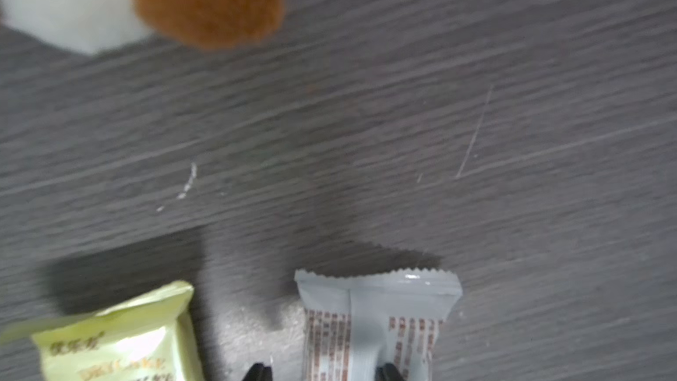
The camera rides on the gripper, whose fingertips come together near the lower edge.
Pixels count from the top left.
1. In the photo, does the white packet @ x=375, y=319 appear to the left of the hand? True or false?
False
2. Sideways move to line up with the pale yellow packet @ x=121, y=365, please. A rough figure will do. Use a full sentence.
I need to move sideways to line up with the pale yellow packet @ x=121, y=365, and the move is 3 inches left.
